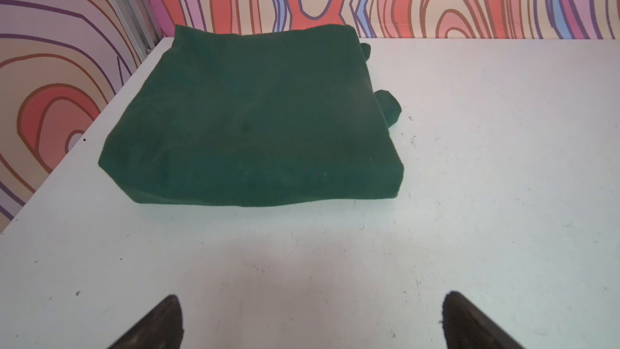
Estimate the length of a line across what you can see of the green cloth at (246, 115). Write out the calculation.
Physical size: about 21.1 cm
Opposite edges: (121, 116), (382, 115)
Size in pixels = sqrt((382 - 121)^2 + (116 - 115)^2) = 261 px
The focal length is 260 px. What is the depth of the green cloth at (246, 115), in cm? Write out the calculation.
Depth = focal length * physical size / size in pixels = 260 * 21.1 / 261 = 21.0 cm
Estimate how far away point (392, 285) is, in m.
0.170
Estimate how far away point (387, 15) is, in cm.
39.1
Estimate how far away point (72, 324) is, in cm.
16.1
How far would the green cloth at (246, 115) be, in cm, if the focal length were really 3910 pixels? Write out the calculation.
Depth = focal length * physical size / size in pixels = 3910 * 21.1 / 261 = 316.1 cm
